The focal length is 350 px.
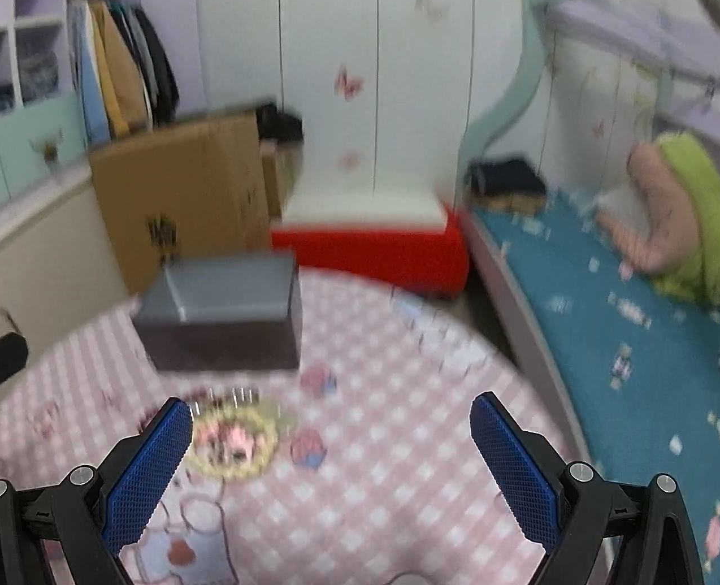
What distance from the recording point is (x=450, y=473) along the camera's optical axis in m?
0.228

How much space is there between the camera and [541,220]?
4.248 ft

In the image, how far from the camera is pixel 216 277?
34.6cm

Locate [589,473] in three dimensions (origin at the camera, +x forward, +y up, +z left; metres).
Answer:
(0.065, -0.044, -0.059)

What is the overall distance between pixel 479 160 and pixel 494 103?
290mm

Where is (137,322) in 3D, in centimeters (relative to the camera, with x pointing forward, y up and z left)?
(25.6, -2.4, 19.0)

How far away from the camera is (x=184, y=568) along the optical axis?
15.6cm

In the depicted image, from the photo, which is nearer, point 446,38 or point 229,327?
point 229,327

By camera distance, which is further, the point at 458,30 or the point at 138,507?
the point at 458,30

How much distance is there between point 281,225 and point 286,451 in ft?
3.890

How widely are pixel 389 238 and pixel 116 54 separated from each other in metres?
1.250

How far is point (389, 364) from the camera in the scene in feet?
1.037

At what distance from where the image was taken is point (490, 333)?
54.89 inches

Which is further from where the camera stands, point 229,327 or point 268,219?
point 268,219

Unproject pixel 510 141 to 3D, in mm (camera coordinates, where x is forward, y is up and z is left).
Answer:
(1416, 703, -709)

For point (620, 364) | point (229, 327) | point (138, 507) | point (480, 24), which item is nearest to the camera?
point (138, 507)

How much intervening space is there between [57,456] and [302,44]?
1560mm

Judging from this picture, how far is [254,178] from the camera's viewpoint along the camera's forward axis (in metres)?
1.043

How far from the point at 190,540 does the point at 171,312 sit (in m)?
0.242

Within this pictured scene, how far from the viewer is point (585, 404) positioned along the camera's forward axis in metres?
0.597

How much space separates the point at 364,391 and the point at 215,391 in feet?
0.439

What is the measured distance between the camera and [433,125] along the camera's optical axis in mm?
1418

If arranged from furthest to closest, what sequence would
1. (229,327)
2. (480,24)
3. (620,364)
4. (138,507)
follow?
(480,24) > (620,364) > (229,327) > (138,507)
